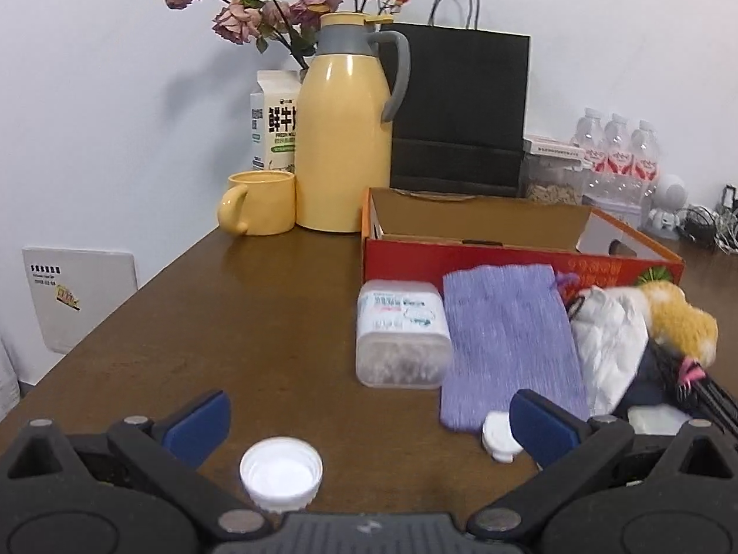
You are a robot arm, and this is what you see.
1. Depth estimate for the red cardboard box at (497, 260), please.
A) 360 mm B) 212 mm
A
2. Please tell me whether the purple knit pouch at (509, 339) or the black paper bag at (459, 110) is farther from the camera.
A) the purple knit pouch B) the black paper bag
B
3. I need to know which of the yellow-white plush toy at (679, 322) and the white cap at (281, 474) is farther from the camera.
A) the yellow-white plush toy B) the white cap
A
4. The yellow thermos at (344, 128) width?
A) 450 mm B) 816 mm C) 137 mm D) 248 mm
C
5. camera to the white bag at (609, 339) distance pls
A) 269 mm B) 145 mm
A
